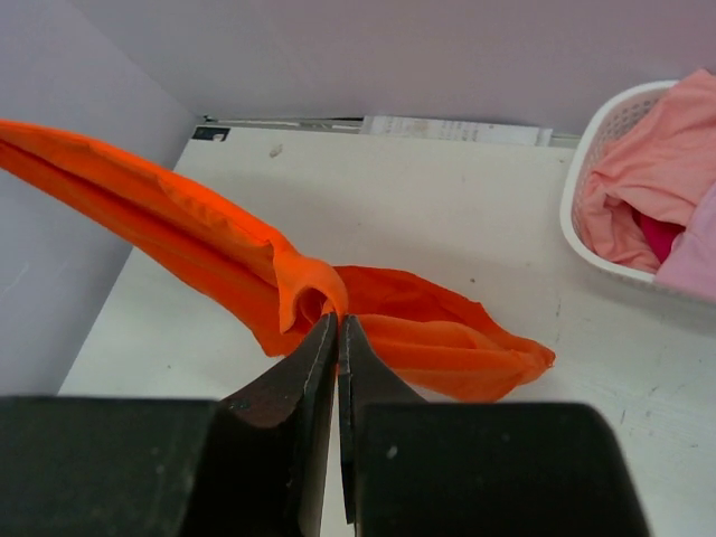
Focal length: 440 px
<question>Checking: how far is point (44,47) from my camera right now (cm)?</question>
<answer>74.6</answer>
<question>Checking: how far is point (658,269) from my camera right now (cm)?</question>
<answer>43.8</answer>
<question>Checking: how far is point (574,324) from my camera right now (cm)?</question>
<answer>51.6</answer>
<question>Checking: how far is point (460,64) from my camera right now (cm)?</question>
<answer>59.4</answer>
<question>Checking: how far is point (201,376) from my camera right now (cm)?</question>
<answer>71.9</answer>
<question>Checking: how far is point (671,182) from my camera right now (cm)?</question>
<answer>43.4</answer>
